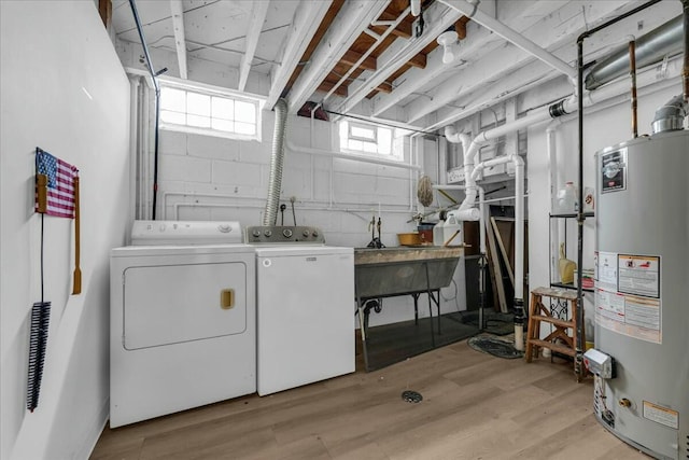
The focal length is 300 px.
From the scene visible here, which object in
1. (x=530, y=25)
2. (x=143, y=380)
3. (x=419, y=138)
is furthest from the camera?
(x=419, y=138)

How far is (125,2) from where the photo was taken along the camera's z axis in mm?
2070

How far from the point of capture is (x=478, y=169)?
343cm

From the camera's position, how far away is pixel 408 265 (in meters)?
2.91

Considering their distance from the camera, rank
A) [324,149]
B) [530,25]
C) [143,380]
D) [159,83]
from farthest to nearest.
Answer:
1. [324,149]
2. [159,83]
3. [530,25]
4. [143,380]

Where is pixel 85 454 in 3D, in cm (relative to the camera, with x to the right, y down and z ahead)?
(-127, 110, 146)

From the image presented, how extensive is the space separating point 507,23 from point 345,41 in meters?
1.07

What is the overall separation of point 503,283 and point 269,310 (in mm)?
3495

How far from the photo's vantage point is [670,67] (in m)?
1.99

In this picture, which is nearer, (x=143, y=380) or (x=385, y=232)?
(x=143, y=380)

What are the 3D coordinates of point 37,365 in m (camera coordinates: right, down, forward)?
(-1.04, 0.46, 1.00)

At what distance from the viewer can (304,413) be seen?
1862 millimetres

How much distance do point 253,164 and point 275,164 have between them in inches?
10.8

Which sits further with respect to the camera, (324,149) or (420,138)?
(420,138)

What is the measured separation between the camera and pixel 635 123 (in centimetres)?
164

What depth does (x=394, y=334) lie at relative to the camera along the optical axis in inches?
129

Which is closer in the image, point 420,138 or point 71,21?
point 71,21

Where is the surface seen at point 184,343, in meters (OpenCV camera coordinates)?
(-1.00, 0.70, 1.85)

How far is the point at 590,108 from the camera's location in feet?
8.70

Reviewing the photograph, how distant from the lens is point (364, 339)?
2482 mm

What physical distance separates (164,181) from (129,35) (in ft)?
3.87

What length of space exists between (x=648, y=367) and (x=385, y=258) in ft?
5.62

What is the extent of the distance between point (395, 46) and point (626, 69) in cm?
161
